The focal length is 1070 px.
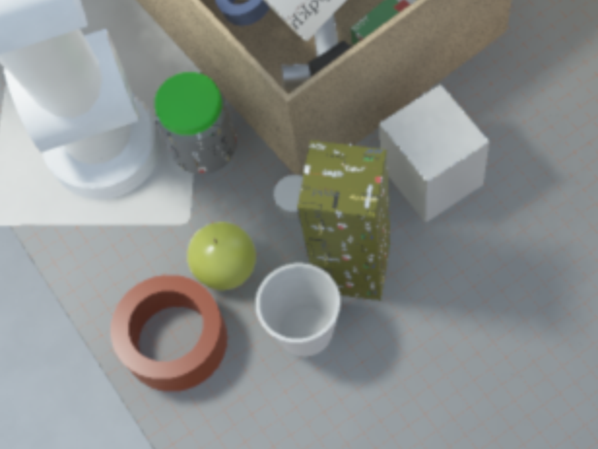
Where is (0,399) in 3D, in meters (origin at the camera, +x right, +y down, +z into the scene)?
(-0.567, 0.334, 2.059)

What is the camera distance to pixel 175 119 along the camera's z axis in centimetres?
112.1

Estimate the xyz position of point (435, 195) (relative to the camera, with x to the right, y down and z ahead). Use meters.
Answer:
(0.142, -0.030, 1.110)

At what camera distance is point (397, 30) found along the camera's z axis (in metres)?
1.07

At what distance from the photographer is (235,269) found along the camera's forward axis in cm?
109.6

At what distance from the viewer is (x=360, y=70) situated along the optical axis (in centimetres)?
108.6

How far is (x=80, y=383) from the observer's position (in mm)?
2057

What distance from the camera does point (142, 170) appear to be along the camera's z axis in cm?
118.8

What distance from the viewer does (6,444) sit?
6.628ft

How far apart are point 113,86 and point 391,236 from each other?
32.4cm

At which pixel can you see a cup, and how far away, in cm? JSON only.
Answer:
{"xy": [299, 308], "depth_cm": 112.3}

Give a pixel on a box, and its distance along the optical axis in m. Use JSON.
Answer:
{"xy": [346, 216], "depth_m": 0.946}

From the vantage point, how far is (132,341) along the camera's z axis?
3.607 ft
